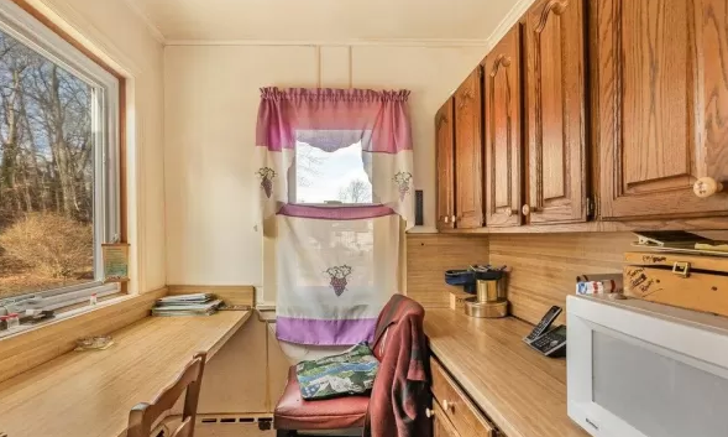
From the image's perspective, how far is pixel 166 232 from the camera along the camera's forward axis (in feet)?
6.91

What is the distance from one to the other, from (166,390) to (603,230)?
1.18 metres

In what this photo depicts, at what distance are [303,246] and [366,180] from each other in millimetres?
548

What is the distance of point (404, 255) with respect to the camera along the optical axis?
221cm

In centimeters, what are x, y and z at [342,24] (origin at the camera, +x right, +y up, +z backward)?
(-13, 108, -205)

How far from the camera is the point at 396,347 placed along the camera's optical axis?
4.68ft

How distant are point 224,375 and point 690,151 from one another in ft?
7.31

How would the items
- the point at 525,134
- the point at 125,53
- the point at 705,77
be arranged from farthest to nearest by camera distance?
the point at 125,53
the point at 525,134
the point at 705,77

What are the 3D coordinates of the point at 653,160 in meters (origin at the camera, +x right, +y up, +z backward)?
(0.60, 0.12, -0.81)

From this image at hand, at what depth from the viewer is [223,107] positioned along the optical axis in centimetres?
216

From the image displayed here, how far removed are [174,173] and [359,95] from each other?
47.7 inches

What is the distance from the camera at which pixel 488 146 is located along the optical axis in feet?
5.12

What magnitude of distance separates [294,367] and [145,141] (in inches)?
58.4

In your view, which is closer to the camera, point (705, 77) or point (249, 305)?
point (705, 77)

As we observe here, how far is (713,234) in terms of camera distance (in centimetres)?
104

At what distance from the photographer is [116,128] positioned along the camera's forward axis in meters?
1.82

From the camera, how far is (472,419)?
40.9 inches

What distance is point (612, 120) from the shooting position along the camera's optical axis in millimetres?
921

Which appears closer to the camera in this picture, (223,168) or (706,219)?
(706,219)

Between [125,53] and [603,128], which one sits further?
[125,53]

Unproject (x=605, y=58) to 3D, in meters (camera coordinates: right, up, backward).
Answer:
(0.59, 0.39, -0.95)

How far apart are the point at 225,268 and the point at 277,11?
4.78 ft

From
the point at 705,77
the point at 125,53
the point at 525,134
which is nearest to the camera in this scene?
the point at 705,77
